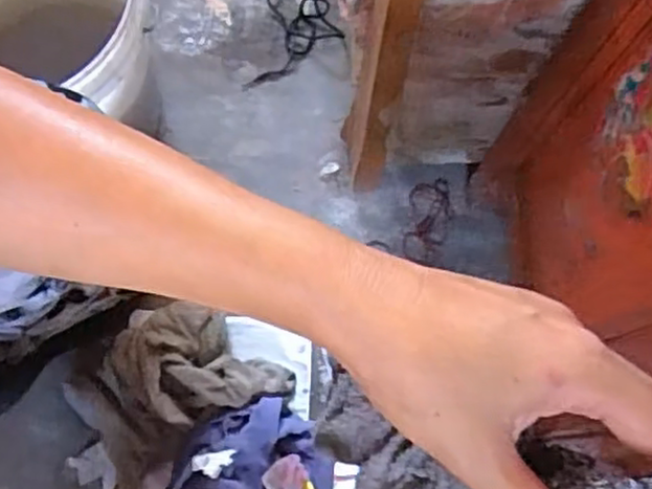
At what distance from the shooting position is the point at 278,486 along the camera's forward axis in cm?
72.7

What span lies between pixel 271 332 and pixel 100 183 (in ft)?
1.83

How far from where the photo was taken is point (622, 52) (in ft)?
1.56

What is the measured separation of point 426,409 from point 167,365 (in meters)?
0.51

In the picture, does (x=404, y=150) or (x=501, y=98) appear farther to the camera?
(x=404, y=150)

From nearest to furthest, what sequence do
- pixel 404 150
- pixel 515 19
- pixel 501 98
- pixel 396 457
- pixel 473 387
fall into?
pixel 473 387, pixel 396 457, pixel 515 19, pixel 501 98, pixel 404 150

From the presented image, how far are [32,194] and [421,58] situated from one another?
1.290ft

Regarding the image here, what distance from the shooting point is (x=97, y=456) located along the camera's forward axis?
0.77 m

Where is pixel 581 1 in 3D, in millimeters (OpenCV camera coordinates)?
(181, -174, 541)

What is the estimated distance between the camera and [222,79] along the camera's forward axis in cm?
91.5

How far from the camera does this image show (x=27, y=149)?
0.925 ft

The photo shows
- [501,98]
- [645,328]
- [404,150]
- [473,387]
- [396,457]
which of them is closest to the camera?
[473,387]

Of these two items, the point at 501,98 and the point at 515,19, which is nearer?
the point at 515,19

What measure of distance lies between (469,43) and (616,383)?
0.37m

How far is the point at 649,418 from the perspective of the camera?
0.919 ft

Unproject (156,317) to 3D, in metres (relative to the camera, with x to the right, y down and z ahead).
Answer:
(-0.182, 0.078, 0.786)

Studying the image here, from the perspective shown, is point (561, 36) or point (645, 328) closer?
point (645, 328)

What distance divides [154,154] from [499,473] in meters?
0.18

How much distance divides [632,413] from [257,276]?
14.3 cm

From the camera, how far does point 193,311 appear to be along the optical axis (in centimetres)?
79.2

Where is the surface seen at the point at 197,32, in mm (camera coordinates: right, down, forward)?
(-165, -272, 931)

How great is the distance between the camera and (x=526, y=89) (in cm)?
67.0

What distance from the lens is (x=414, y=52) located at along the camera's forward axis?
589 mm
